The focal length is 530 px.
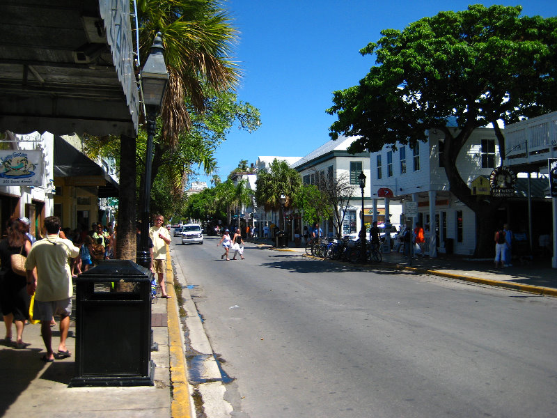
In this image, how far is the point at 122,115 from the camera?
6.89 meters

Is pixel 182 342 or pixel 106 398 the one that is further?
pixel 182 342

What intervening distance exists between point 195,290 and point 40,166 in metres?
5.49

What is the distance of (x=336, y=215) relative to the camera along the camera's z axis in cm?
3781

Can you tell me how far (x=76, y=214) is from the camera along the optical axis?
82.5ft

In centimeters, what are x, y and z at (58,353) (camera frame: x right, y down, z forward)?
(-274, 180, 654)

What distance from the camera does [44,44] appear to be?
4812 mm

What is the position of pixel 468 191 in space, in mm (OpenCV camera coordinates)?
(8093, -757, 22406)

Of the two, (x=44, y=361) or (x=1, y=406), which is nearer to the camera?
(x=1, y=406)

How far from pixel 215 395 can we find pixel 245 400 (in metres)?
0.40

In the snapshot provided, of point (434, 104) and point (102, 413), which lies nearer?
point (102, 413)

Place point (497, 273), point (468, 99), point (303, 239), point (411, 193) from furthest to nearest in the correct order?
1. point (303, 239)
2. point (411, 193)
3. point (468, 99)
4. point (497, 273)

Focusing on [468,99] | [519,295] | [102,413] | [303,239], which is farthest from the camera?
[303,239]

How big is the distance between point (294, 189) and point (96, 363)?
41051mm

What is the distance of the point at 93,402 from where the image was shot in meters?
4.99

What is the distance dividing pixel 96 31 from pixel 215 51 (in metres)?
7.15

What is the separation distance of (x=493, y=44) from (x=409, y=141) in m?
5.05

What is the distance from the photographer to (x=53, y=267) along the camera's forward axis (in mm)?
6262

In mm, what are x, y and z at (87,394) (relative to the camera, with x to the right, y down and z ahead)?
(-1889, 1834, 5191)

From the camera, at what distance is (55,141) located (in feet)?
52.5

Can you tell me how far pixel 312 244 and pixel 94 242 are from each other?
14.7 m

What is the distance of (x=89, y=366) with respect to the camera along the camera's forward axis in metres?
5.41

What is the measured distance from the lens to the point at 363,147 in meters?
21.7
